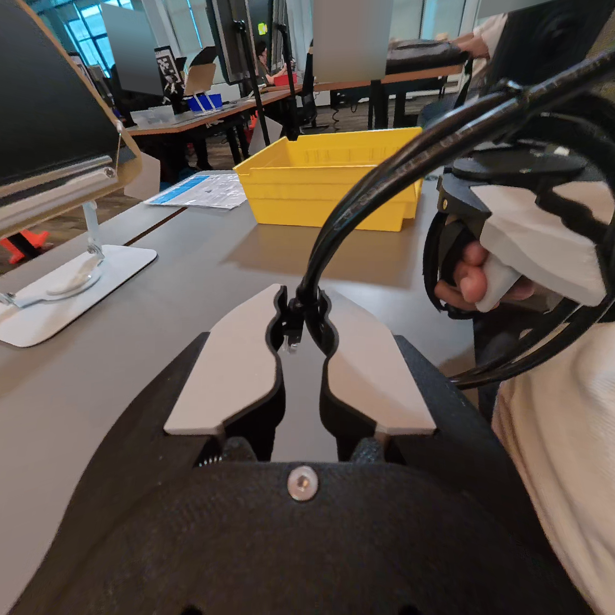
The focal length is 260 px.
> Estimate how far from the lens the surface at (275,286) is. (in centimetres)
12.3 cm, roughly.
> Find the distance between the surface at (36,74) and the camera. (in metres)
About 0.301 m from the camera.
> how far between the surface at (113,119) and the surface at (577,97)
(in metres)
0.493 m
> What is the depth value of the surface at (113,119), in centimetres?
It's 35.8 cm away.
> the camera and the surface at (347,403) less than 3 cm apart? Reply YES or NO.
NO
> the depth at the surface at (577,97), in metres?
About 0.064 m from the camera.
